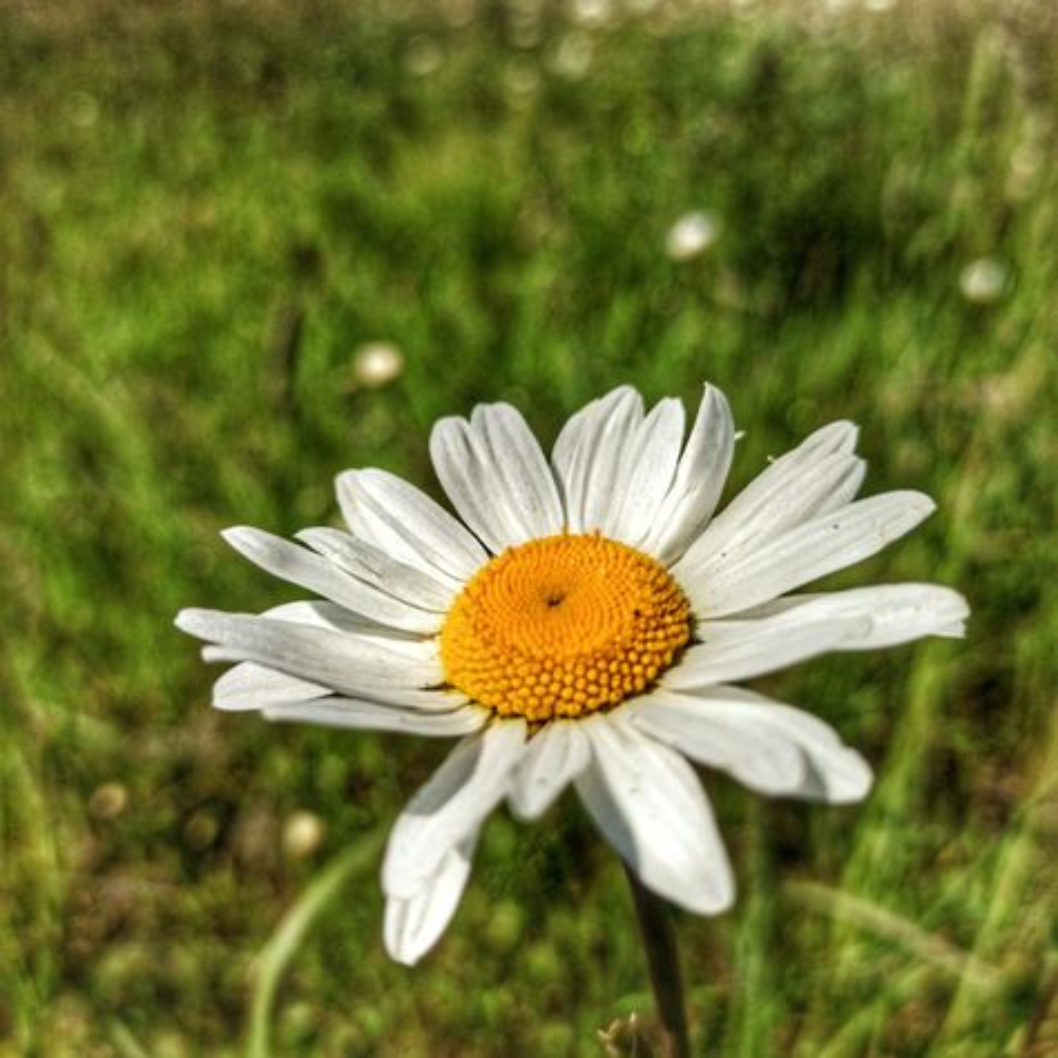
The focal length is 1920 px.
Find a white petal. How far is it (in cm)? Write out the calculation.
Position in the image: (309, 652)
Endpoints: (177, 621), (438, 684)
Span in pixels = sqrt((438 - 177)^2 + (684 - 621)^2) = 268 px
Actual span ≈ 1.7 cm
Distance from the camera = focal length * actual span / span in pixels = 1920 * 1.7 / 268 = 12.2 cm
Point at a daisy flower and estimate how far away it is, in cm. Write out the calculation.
Position in the image: (579, 635)
Endpoints: (217, 688), (954, 594)
Span in pixels = sqrt((954 - 217)^2 + (688 - 594)^2) = 743 px
Actual span ≈ 4.7 cm
Distance from the camera = focal length * actual span / span in pixels = 1920 * 4.7 / 743 = 12.1 cm
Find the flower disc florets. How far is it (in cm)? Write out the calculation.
Position in the image: (563, 628)
Endpoints: (443, 655), (686, 601)
Span in pixels = sqrt((686 - 443)^2 + (655 - 601)^2) = 249 px
Actual span ≈ 1.6 cm
Distance from the camera = focal length * actual span / span in pixels = 1920 * 1.6 / 249 = 12.3 cm
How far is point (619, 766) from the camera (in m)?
0.111
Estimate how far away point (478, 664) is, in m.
0.123
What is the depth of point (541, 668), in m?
0.120
